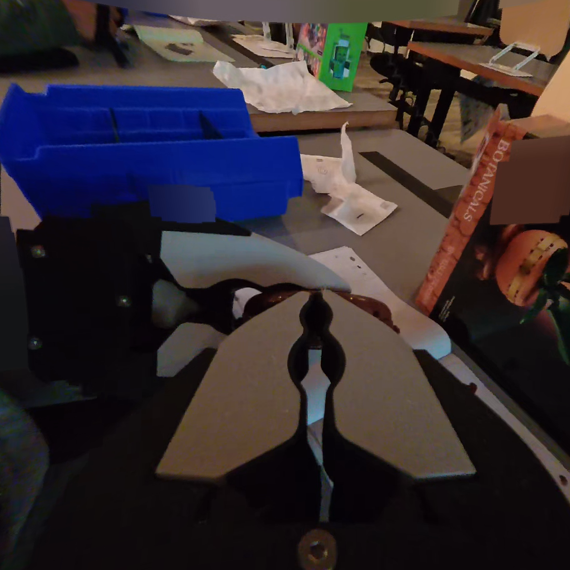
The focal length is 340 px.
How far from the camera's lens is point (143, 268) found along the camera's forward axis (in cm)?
16.7

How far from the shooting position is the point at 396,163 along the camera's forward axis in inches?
26.09

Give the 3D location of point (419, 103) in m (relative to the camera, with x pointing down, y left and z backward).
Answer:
(-1.186, -0.918, -2.288)

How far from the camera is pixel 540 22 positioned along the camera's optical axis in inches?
58.91

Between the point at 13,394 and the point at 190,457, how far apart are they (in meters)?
0.19

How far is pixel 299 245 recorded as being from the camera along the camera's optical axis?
0.44 meters

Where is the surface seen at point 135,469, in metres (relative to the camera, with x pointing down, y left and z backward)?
(0.036, 0.028, -0.064)

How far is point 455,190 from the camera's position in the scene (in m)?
0.60

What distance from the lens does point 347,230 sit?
1.553 ft

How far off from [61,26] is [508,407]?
0.97m

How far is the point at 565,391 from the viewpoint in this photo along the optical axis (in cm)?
23.3

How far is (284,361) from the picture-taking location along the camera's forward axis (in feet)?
0.29

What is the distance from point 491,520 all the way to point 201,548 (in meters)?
0.05

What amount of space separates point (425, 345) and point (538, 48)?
6.466 feet

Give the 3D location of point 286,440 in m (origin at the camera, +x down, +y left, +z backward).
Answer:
(0.033, -0.001, -0.067)

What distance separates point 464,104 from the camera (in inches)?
93.80

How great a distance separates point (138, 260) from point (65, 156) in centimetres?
24.1
